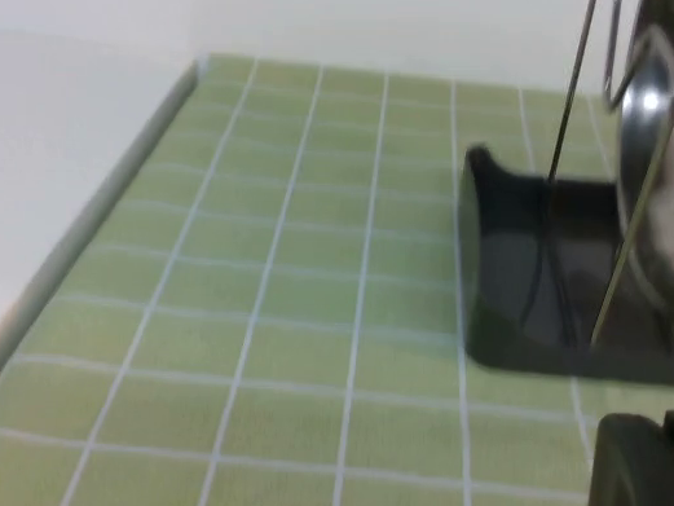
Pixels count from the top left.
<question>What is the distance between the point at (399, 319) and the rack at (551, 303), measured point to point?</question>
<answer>Around 8.0 cm</answer>
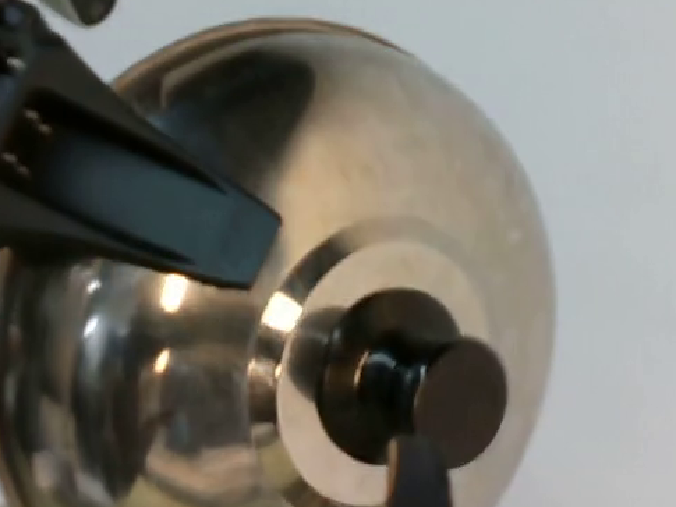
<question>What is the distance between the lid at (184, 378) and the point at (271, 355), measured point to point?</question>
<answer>Around 2.3 cm</answer>
